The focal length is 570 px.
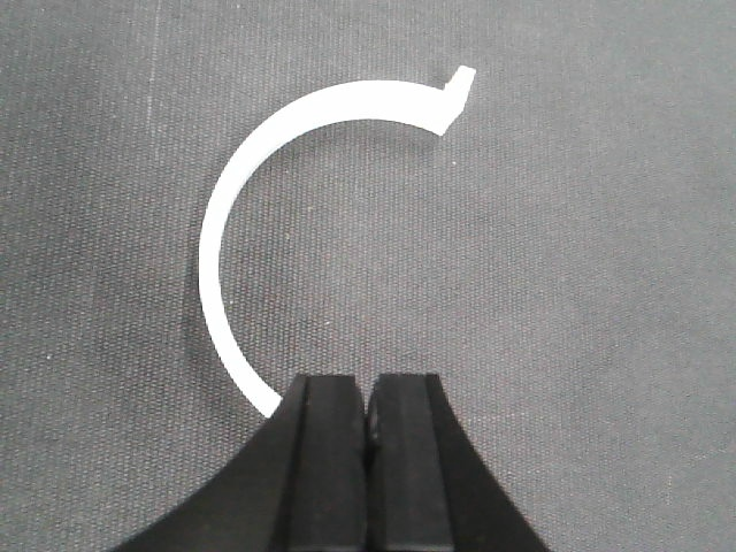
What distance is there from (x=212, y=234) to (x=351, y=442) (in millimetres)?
163

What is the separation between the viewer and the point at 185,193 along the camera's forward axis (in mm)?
249

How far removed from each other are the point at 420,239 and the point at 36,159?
0.170 meters

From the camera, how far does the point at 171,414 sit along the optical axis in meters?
0.234

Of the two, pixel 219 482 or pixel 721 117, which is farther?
pixel 721 117

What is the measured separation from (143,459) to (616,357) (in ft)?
0.747

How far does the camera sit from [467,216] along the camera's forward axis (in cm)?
28.0

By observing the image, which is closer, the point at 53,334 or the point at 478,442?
the point at 53,334

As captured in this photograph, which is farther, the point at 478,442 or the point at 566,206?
the point at 566,206

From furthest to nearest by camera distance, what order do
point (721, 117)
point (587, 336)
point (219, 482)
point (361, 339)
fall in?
point (721, 117) → point (587, 336) → point (361, 339) → point (219, 482)

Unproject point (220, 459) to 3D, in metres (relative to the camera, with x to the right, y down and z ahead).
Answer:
(-0.056, 0.086, 0.235)

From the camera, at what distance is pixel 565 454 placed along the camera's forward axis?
275mm

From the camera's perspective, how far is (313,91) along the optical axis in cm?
27.0

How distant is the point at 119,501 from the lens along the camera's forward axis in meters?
0.225

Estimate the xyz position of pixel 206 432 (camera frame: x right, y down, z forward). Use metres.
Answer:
(-0.061, 0.075, 0.236)

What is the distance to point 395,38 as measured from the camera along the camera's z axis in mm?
284

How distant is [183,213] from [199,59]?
0.071 meters

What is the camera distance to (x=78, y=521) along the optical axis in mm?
221

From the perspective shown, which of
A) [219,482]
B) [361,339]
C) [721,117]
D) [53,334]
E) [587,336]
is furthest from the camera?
[721,117]

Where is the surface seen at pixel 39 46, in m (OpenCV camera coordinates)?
(-0.133, -0.087, 0.242)

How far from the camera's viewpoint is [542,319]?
0.926 ft

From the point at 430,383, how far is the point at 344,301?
15.8 cm

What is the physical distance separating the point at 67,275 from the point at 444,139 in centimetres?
18.2
